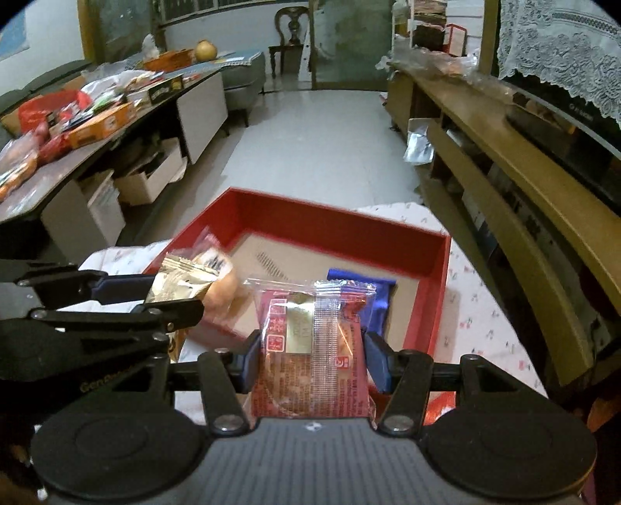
<question>Which of the point at 222,69 and the point at 464,367 is at the front, depth-wise? Answer in a sentence.</question>
<answer>Weighing the point at 222,69 against the point at 464,367 for camera distance, the nearer is the point at 464,367.</answer>
<question>What's the depth to the point at 266,36? Roughly is fine. Answer in a sentence.</question>
<answer>The distance between the lens and the point at 266,36 is 2592mm.</answer>
<question>Say whether the point at 155,212 is located less than 2000mm from the camera that shot this. Yes or no?</question>
<answer>Yes</answer>
<question>Which is closer: the point at 128,209, the point at 271,312? Answer in a sentence.</question>
<answer>Between the point at 128,209 and the point at 271,312, the one that comes first in depth is the point at 271,312.</answer>
<question>The point at 232,62 — depth? Roughly is fine. Tell me briefly.</question>
<answer>The point at 232,62 sits 1164mm from the camera.</answer>
